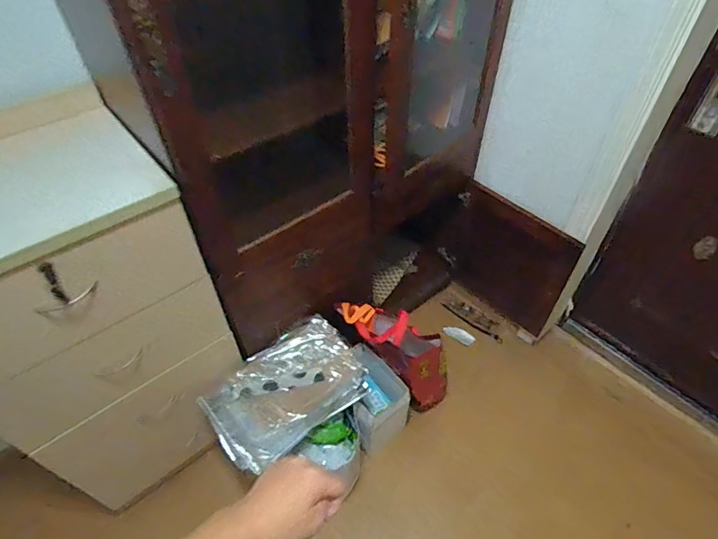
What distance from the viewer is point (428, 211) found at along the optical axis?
1692 mm

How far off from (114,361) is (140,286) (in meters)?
0.21

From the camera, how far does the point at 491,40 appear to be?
1.24 meters

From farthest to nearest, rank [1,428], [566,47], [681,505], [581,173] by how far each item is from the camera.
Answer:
[681,505]
[581,173]
[566,47]
[1,428]

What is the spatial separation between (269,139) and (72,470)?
97.0 cm

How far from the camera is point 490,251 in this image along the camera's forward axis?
1736 mm

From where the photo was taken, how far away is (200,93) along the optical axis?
0.78m

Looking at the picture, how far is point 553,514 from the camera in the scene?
58.54 inches

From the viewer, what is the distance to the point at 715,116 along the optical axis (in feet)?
3.63

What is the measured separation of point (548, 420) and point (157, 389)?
133.6 centimetres

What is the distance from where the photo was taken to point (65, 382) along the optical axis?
3.288 ft

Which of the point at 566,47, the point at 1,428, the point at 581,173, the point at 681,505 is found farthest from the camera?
the point at 681,505

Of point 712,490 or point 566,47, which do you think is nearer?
point 566,47

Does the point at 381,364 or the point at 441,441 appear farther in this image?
the point at 441,441

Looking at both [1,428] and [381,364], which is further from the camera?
[381,364]

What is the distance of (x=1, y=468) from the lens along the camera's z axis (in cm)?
160.7

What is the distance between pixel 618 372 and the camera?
5.404 feet

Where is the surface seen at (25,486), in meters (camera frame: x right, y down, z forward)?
(-1.182, 0.768, 1.594)

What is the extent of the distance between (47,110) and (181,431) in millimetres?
927

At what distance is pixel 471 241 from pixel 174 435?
1.21m

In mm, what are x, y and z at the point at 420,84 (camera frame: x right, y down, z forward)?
(181, -548, 1333)

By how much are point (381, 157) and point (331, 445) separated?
82.0 centimetres

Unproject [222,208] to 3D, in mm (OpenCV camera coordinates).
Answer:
(-296, -132, 974)
